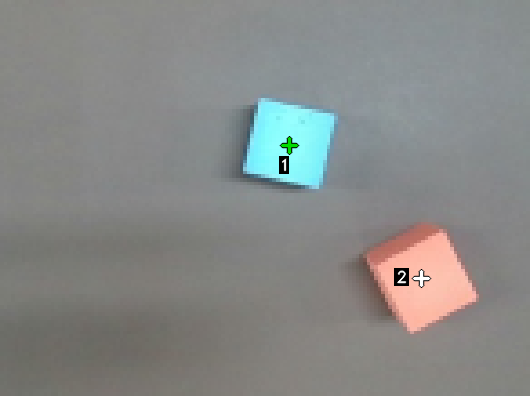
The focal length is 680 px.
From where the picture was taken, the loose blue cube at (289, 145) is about 53 centimeters away.
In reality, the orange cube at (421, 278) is 6 centimeters wide.
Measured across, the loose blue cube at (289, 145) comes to 6 centimeters.
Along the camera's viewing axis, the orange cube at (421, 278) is 54 centimeters out.
